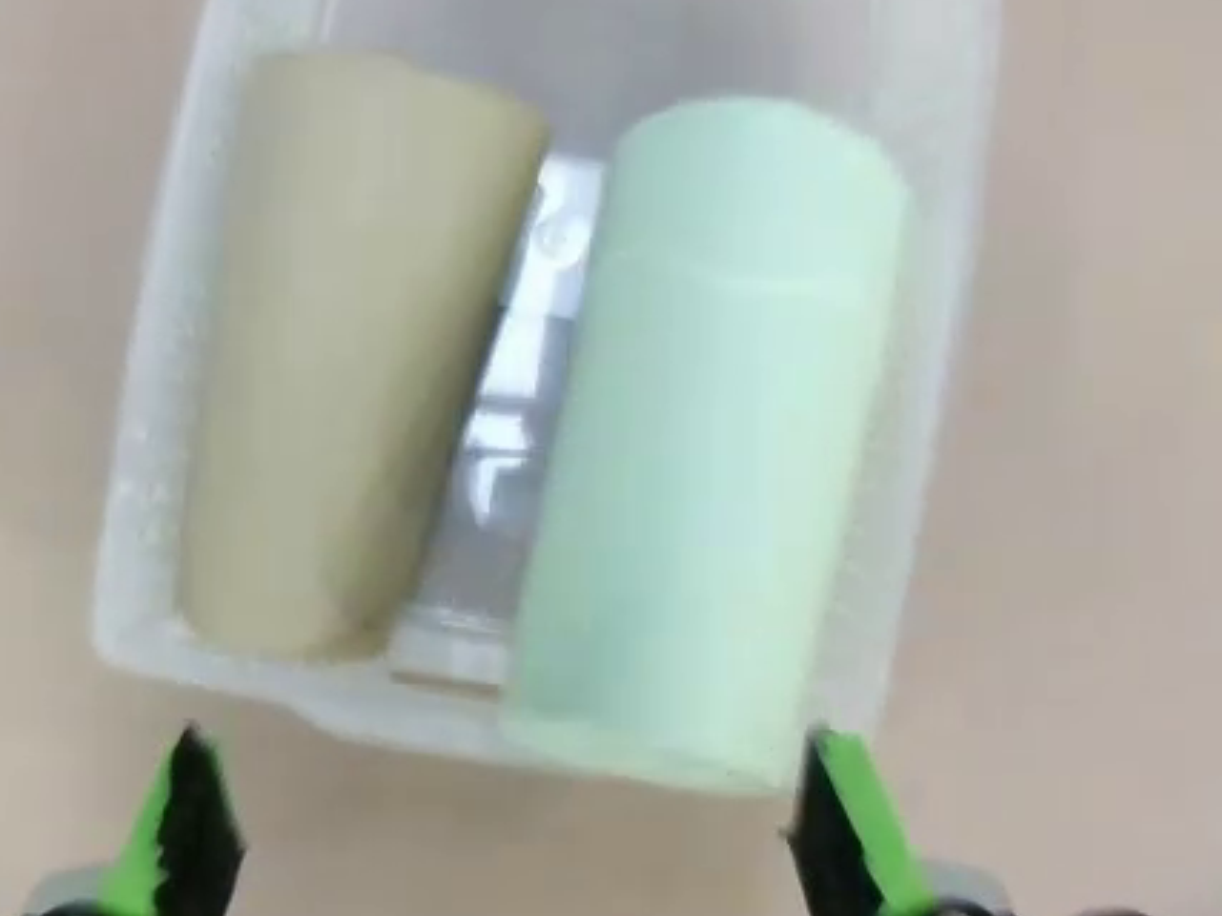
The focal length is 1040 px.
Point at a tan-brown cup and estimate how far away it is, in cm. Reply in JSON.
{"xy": [379, 173], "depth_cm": 24.3}
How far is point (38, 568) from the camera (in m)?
0.341
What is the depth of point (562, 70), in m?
0.346
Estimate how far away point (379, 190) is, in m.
0.244
